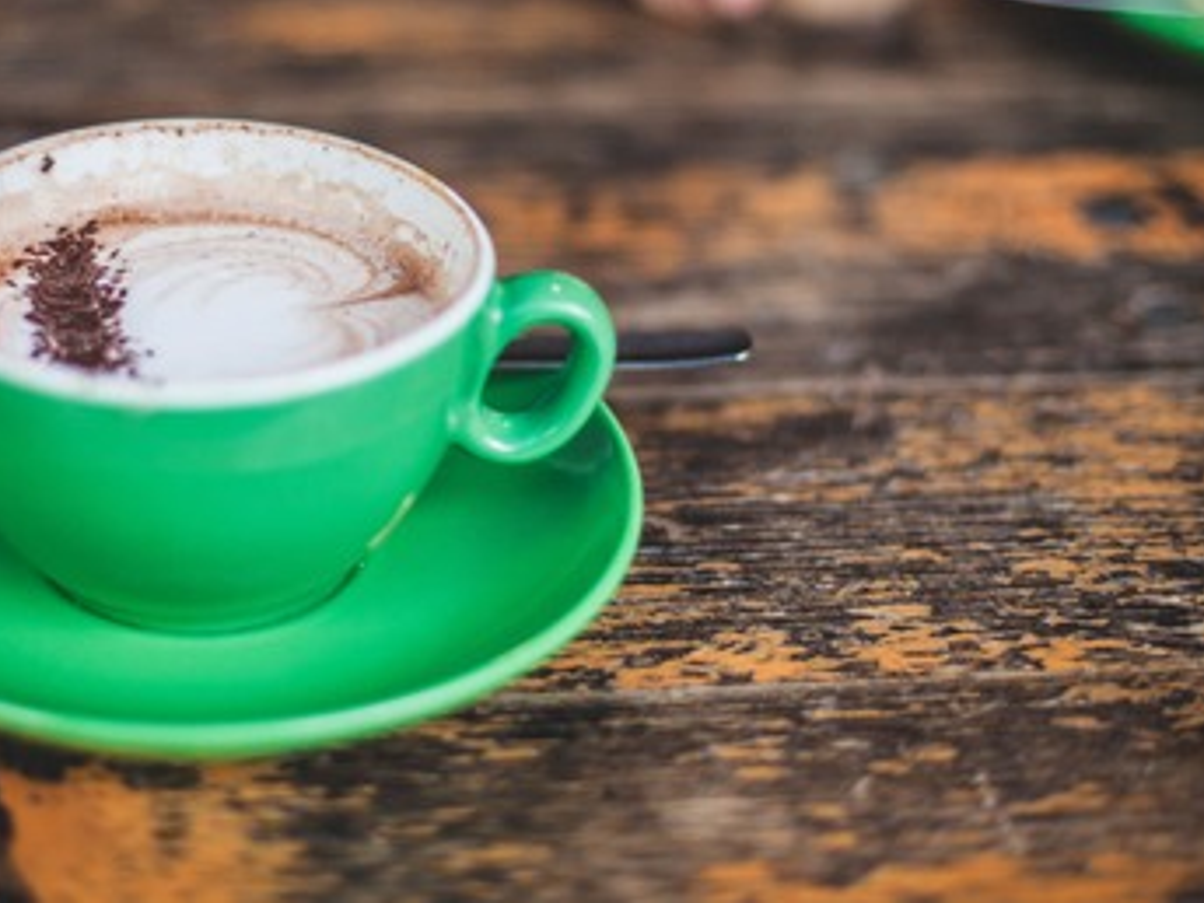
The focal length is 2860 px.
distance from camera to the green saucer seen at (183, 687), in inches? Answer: ~18.6 in
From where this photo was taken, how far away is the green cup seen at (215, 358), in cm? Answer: ~48.4 cm
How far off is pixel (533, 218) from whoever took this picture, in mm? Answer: ~668 mm
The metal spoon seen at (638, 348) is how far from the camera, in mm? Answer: ~554 mm
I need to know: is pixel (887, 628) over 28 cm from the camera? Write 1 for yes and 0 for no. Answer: 1
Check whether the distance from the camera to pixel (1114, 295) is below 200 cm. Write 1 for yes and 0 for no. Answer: 1
